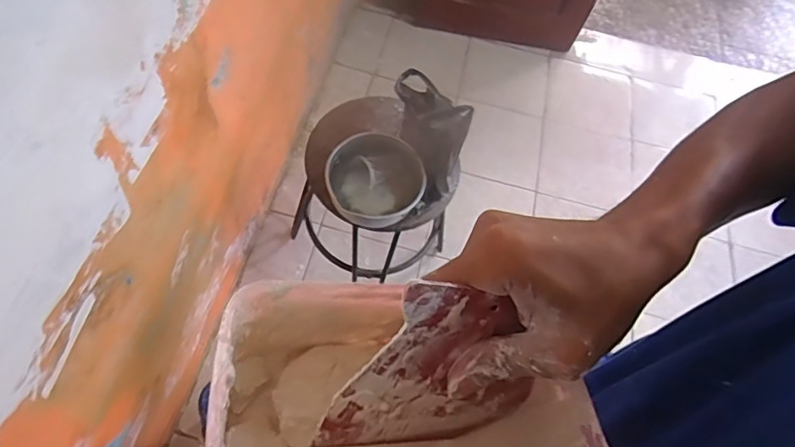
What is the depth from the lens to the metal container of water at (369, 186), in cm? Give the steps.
Opposite edges: (324, 181), (426, 181)
True size across the view ≈ 20.1 cm
Apparent size = 426 - 324 = 102 px
Focal length ≈ 520 px
Distance from the camera = focal length * true size / apparent size = 520 * 20.1 / 102 = 102.5 cm
